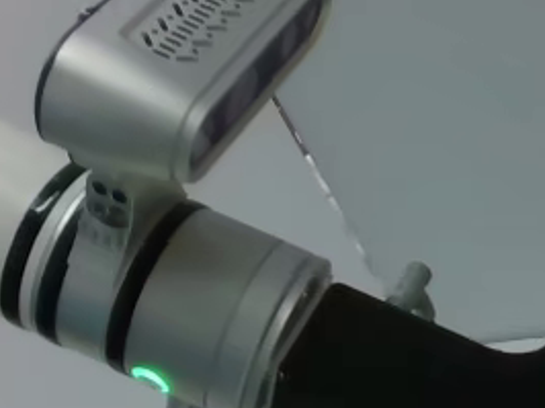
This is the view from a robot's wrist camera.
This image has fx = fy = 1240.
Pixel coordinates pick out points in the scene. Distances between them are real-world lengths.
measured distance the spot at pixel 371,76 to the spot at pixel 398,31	5.9 centimeters
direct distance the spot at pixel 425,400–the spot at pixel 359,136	57.6 centimeters
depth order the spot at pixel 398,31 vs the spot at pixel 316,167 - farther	The spot at pixel 316,167
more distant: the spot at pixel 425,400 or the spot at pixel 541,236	The spot at pixel 541,236
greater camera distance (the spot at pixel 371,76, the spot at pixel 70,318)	The spot at pixel 371,76
